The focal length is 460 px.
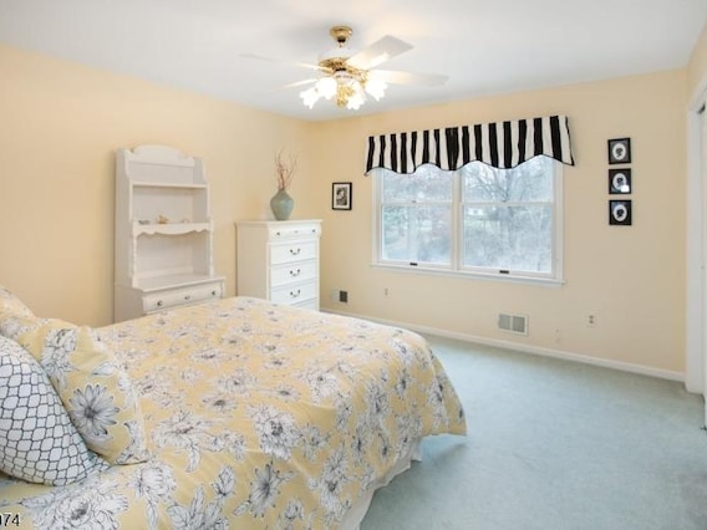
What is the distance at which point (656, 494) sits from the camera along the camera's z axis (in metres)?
2.14

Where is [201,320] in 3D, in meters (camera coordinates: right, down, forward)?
(-0.95, 0.34, 2.83)

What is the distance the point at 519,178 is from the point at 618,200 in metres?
0.87

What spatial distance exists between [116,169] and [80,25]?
3.90 feet

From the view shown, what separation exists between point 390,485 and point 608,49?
311 cm

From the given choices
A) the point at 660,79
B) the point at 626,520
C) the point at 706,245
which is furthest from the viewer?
the point at 660,79

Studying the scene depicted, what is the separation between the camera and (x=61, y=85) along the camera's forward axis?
332 centimetres

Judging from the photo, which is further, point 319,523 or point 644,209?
point 644,209

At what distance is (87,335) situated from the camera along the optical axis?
1367 millimetres

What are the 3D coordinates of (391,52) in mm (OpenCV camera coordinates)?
(194, -1090, 2340)

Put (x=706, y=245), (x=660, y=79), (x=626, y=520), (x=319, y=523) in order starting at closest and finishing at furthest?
(x=319, y=523) → (x=626, y=520) → (x=706, y=245) → (x=660, y=79)

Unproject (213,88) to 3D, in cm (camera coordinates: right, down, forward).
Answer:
(-126, -158, 409)

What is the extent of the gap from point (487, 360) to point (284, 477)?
291 cm

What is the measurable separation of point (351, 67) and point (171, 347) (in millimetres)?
1822

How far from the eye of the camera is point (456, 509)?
2.06 metres

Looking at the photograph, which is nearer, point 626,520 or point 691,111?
point 626,520

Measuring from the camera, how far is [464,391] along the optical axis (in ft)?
11.1

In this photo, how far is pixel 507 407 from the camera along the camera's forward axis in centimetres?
311

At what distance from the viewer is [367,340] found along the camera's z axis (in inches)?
94.9

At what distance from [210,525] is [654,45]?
12.1 ft

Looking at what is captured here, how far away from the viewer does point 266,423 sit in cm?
156

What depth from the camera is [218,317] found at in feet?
9.49

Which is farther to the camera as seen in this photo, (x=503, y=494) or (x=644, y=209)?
(x=644, y=209)
